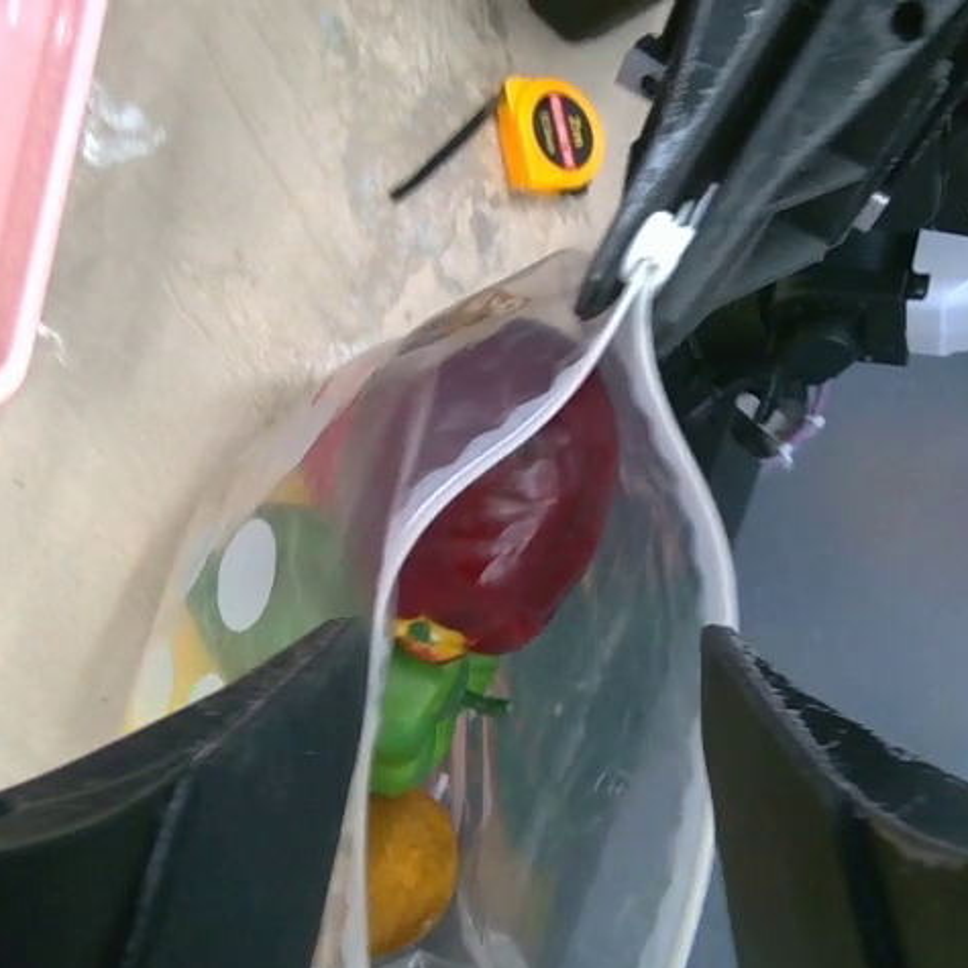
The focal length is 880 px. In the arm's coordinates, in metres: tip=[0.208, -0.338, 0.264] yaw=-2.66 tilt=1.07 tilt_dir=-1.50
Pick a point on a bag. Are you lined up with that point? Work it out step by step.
Bag: at (333, 534)
Where the gripper would land if lowered vertically: (177, 598)
Gap right in the image ≈ -0.007 m (measured in the arm's xy plane; from this camera angle, the point appears right of the landing spot)
Gap up in the image ≈ 0.019 m
Image right, in the arm's axes = (cos(yaw), sin(yaw)) = (cos(-2.66), sin(-2.66)) = (-0.886, -0.463)
Image up, in the arm's axes = (-sin(yaw), cos(yaw)) = (0.463, -0.886)
Move = gap right * image right + gap up * image up = -0.007 * (-0.886, -0.463) + 0.019 * (0.463, -0.886) = (0.015, -0.014) m
Target = tip + move = (0.208, -0.338) + (0.015, -0.014) = (0.223, -0.352) m
Length of the move = sqrt(0.015^2 + (-0.014)^2) = 0.021 m
Lined up (within 0.02 m)? 0.021 >= 0.02, so no
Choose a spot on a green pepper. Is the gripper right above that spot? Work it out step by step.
Green pepper: at (428, 691)
Where the gripper would land if lowered vertically: (177, 598)
Gap right in the image ≈ 0.028 m
Gap up in the image ≈ -0.020 m
Image right, in the arm's axes = (cos(yaw), sin(yaw)) = (cos(-2.66), sin(-2.66)) = (-0.886, -0.463)
Image up, in the arm's axes = (-sin(yaw), cos(yaw)) = (0.463, -0.886)
Move = gap right * image right + gap up * image up = 0.028 * (-0.886, -0.463) + (-0.020) * (0.463, -0.886) = (-0.034, 0.005) m
Target = tip + move = (0.208, -0.338) + (-0.034, 0.005) = (0.174, -0.333) m
Length of the move = sqrt((-0.034)^2 + 0.005^2) = 0.034 m
Lined up (within 0.02 m)? 0.034 >= 0.02, so no
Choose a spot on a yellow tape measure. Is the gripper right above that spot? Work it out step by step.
Yellow tape measure: at (549, 123)
Where the gripper would land if lowered vertically: (177, 598)
Gap right in the image ≈ 0.163 m
Gap up in the image ≈ 0.242 m
Image right, in the arm's axes = (cos(yaw), sin(yaw)) = (cos(-2.66), sin(-2.66)) = (-0.886, -0.463)
Image up, in the arm's axes = (-sin(yaw), cos(yaw)) = (0.463, -0.886)
Move = gap right * image right + gap up * image up = 0.163 * (-0.886, -0.463) + 0.242 * (0.463, -0.886) = (-0.032, -0.290) m
Target = tip + move = (0.208, -0.338) + (-0.032, -0.290) = (0.176, -0.628) m
Length of the move = sqrt((-0.032)^2 + (-0.290)^2) = 0.292 m
Lined up (within 0.02 m)? 0.292 >= 0.02, so no
